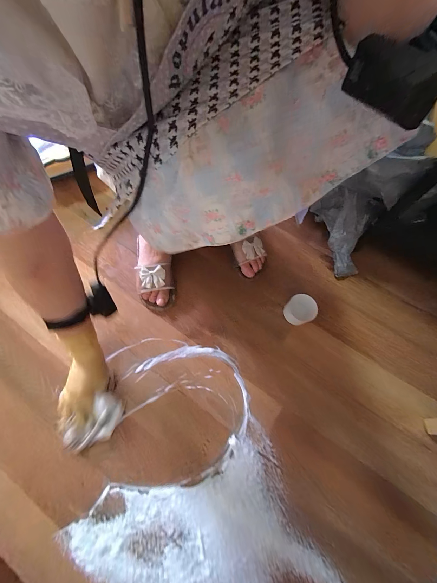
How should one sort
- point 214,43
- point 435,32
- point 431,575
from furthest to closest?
1. point 431,575
2. point 214,43
3. point 435,32

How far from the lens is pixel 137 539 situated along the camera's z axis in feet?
1.303

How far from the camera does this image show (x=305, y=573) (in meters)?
0.389

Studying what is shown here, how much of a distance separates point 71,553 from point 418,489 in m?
0.641

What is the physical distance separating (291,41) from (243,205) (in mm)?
149

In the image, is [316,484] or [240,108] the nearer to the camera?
[240,108]

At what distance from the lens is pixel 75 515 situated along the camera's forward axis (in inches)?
16.08

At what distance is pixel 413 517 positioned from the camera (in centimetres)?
42.3

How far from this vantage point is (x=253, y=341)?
1.745ft

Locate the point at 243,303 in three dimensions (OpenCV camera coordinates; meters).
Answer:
(0.062, 0.029, 0.568)

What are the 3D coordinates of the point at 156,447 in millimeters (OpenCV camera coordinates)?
(-122, 307, 446)

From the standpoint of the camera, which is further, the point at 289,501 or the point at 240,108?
the point at 289,501

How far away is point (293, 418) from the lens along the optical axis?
1.575ft

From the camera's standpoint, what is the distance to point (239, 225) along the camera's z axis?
23.9cm

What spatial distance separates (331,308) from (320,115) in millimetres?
445

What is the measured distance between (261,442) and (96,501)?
0.321 meters

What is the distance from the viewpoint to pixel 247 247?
0.549 m

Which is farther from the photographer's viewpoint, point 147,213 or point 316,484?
point 316,484

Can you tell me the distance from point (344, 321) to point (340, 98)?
468 mm

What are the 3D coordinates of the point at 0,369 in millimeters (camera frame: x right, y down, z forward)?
(-473, 169, 492)

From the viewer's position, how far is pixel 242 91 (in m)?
0.204

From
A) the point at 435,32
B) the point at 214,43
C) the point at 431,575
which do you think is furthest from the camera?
the point at 431,575

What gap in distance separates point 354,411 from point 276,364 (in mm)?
188
